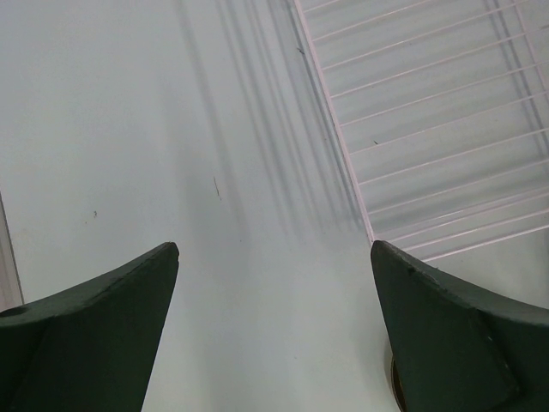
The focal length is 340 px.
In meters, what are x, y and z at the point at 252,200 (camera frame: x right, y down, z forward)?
(-0.023, -0.002, 0.346)

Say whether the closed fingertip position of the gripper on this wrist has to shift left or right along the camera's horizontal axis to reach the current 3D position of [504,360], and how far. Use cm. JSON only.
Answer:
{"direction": "right", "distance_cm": 4.5}

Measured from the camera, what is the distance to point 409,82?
0.337m

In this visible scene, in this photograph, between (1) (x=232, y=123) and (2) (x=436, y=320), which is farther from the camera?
(1) (x=232, y=123)

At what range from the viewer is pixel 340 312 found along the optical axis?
1.090 ft

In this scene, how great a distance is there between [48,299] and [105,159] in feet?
1.036

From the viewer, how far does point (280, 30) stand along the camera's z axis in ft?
1.156

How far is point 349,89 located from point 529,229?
22.3 cm

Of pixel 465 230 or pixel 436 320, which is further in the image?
pixel 465 230

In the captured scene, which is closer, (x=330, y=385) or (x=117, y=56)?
(x=330, y=385)

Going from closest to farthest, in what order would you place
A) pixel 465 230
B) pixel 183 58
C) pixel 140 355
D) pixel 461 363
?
pixel 461 363 < pixel 140 355 < pixel 465 230 < pixel 183 58

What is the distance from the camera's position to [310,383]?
0.332 m

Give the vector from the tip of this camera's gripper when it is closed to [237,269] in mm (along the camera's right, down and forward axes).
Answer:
(-37, 51, 194)

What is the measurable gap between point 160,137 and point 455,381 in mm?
343

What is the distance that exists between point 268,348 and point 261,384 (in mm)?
38

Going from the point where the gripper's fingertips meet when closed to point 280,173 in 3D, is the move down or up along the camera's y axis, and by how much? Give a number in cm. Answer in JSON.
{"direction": "up", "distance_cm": 4.7}

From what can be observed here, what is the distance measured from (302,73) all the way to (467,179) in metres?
0.197

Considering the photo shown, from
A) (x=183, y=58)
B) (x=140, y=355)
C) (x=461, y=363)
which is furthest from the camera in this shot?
(x=183, y=58)

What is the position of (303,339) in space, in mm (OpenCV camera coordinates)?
(28, 137, 334)

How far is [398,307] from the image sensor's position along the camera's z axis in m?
0.115

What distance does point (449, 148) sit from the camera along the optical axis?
330mm

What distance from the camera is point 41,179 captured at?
0.369 metres

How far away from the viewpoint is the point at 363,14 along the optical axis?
13.57 inches

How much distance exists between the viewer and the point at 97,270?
0.358m

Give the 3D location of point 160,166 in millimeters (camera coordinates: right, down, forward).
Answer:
(-122, -38, 357)

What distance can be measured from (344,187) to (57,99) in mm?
328

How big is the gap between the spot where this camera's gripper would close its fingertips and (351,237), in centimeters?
20.2
